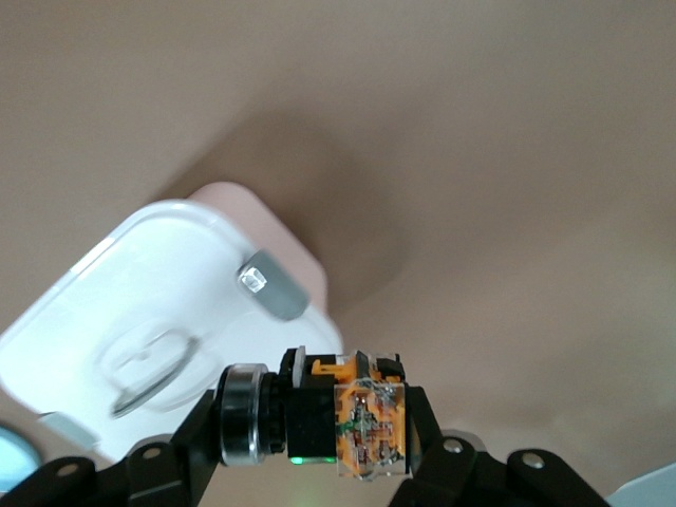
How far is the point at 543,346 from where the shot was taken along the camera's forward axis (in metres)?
0.551

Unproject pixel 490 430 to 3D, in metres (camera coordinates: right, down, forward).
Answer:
(0.235, 0.274, 0.633)

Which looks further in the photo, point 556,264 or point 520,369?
point 520,369

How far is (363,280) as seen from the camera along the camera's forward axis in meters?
0.516

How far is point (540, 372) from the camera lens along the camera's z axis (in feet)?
1.876

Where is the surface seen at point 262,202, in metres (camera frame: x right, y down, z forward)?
(-0.090, -0.061, 0.471)

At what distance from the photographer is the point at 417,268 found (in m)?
0.504

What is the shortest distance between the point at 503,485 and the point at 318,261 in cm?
41.1

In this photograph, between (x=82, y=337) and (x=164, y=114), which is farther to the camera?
(x=164, y=114)

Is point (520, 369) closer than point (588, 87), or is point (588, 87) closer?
point (588, 87)

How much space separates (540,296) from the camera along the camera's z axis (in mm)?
514

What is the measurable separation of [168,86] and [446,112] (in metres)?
0.285

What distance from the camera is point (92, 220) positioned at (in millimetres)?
494

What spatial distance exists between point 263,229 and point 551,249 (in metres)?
0.336

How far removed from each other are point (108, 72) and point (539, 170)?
0.461m

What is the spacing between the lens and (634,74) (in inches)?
15.31

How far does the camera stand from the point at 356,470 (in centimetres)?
13.6

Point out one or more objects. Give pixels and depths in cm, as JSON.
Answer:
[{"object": "switch", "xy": [338, 417], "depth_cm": 13.5}]
